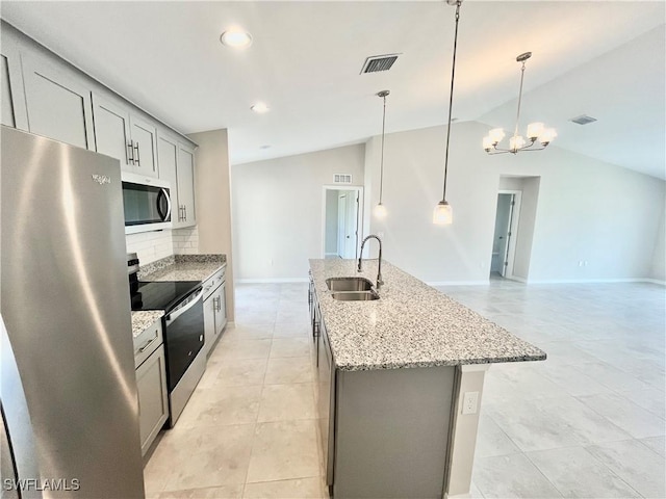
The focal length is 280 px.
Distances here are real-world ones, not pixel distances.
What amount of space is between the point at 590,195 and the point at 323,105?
6.82 m

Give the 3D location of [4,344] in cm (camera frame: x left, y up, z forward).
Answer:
(76, -22, 66)

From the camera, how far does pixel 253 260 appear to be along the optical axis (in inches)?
238

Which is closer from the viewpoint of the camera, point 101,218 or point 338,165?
point 101,218

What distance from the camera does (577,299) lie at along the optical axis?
537cm

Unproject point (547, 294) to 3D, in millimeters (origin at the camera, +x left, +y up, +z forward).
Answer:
(-4331, -912, 5684)

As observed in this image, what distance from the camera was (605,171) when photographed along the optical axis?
6.36 meters

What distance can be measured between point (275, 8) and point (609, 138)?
652 cm

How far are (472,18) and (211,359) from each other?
3.67 m

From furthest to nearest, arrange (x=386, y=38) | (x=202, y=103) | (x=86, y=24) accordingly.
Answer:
(x=202, y=103), (x=386, y=38), (x=86, y=24)

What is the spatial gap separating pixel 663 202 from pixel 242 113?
9610mm

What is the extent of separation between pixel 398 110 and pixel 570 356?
3.68 m

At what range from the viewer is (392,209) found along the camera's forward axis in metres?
5.66

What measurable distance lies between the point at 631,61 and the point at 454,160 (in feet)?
9.15

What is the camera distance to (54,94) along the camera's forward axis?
1.41 m

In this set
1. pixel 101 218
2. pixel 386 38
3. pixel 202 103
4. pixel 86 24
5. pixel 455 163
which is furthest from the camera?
pixel 455 163

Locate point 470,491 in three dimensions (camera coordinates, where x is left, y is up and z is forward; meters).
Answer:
(-0.78, -1.37, 1.60)

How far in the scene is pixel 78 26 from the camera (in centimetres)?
129

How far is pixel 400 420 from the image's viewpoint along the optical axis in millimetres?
1393

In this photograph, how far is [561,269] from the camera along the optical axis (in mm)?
6609

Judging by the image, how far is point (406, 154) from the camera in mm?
5551

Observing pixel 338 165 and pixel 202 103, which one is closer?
pixel 202 103

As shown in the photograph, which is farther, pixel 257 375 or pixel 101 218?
pixel 257 375
